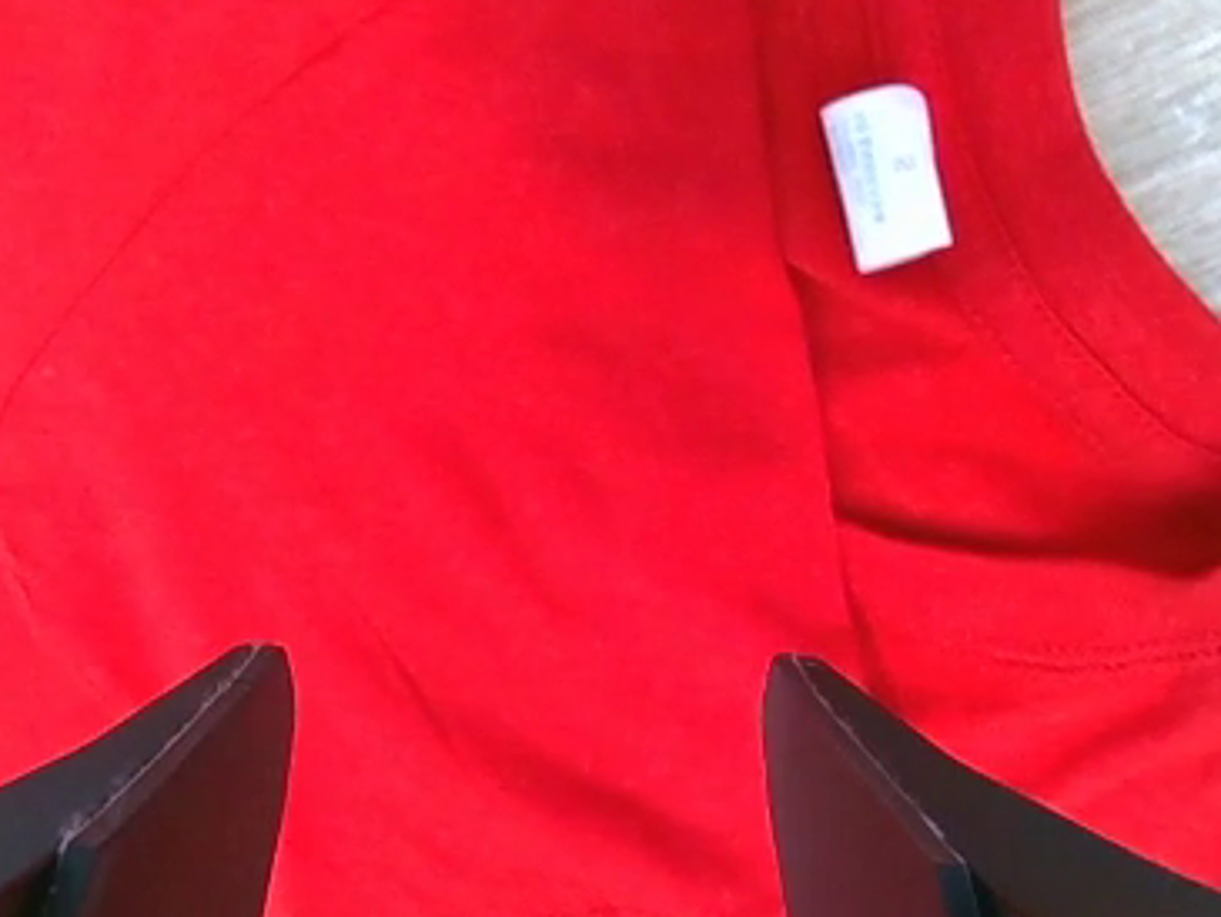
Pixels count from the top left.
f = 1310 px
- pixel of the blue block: can't see any blue block
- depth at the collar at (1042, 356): 20.2 centimeters
